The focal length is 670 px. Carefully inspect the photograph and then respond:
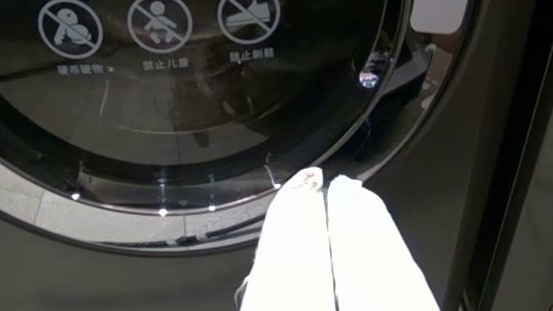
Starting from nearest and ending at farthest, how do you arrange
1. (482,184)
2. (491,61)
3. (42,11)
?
1. (42,11)
2. (491,61)
3. (482,184)

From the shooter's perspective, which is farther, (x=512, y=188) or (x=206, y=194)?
(x=512, y=188)

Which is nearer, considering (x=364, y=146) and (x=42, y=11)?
(x=42, y=11)

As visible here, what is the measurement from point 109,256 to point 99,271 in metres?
0.030

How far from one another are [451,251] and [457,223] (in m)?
0.046

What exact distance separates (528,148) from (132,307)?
1.591 feet

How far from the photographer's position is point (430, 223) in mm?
769

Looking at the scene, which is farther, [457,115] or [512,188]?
[512,188]

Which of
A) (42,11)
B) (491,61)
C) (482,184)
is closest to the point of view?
(42,11)

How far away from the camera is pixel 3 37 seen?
58.0cm

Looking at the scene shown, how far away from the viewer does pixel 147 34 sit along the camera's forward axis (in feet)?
1.927

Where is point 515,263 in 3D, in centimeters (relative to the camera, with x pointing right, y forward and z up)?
(29.4, 82.1, -13.3)

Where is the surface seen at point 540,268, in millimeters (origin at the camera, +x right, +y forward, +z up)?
(321, 812, -137)

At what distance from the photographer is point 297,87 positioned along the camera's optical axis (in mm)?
639

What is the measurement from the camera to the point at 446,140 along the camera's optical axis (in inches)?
27.39

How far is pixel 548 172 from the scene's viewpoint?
73.2 centimetres

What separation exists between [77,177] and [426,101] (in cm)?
34.9

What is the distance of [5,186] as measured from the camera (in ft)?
2.143

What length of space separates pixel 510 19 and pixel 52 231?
489 millimetres

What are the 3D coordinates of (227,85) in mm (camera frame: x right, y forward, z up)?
(-44, 628, 62)

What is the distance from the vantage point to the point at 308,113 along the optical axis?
659 millimetres

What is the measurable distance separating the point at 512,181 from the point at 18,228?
21.54 inches

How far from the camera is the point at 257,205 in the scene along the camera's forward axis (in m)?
0.700
